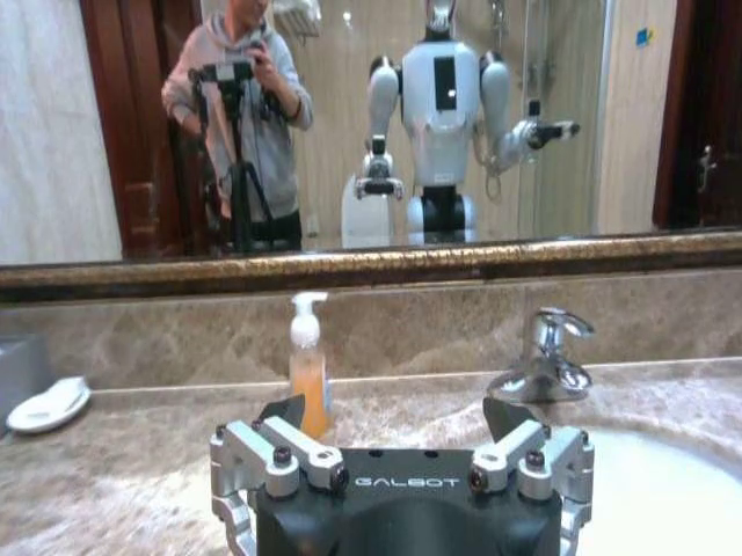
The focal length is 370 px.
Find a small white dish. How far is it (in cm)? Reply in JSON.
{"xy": [44, 411], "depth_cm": 47.0}
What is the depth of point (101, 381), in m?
0.538
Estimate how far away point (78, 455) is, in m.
0.429
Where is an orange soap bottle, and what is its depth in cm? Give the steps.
Pixel: (307, 375)
Endpoints: (290, 365), (324, 365)
Span in pixels = 324 − 290 = 34 px
Actual span ≈ 4.0 cm
Depth = focal length × actual span ÷ span in pixels = 370 × 4.0 ÷ 34 = 43.5 cm
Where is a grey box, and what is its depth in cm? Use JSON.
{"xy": [27, 375], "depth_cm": 49.9}
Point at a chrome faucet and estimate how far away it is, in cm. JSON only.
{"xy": [542, 379], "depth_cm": 44.7}
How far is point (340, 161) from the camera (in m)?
2.355
